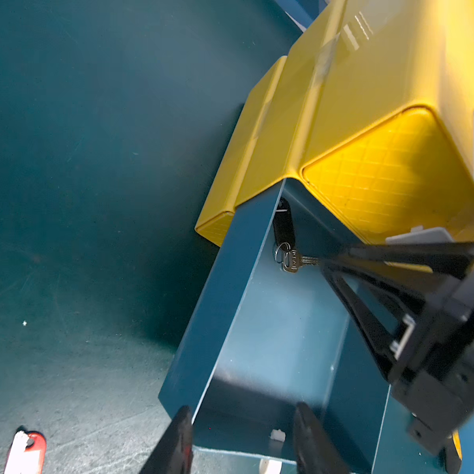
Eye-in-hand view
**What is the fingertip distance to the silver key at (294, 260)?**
approx 0.158 meters

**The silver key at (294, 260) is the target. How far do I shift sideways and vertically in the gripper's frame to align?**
0.046 meters right; 0.029 meters down

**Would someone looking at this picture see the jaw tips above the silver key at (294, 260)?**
no

